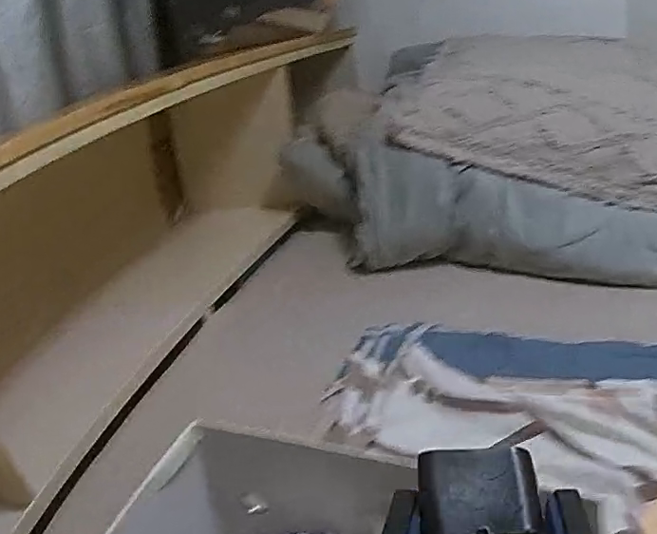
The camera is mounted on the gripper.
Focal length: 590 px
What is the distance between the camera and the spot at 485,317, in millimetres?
686 mm

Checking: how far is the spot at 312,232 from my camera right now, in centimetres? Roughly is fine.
98 cm

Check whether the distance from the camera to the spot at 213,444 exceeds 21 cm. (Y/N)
Y

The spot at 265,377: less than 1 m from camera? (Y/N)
Y

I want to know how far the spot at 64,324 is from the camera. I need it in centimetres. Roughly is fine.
79 cm

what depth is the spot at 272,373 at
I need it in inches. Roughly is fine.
25 in

